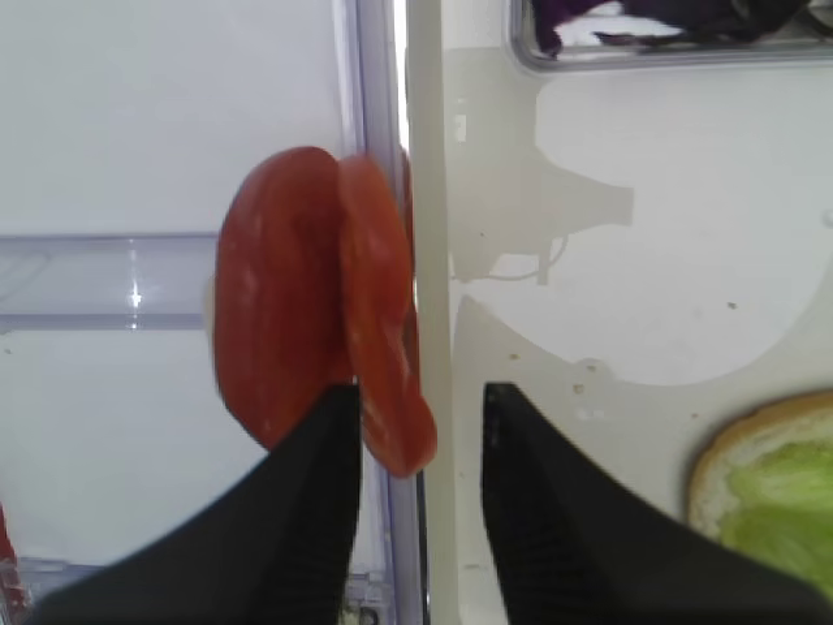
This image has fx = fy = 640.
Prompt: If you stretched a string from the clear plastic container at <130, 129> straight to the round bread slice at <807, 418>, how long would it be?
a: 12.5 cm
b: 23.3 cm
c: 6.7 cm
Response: b

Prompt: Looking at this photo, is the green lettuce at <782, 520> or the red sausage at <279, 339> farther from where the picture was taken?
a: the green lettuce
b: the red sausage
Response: a

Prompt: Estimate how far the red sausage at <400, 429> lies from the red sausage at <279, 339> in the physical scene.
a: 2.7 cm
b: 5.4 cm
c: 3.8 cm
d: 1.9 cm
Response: c

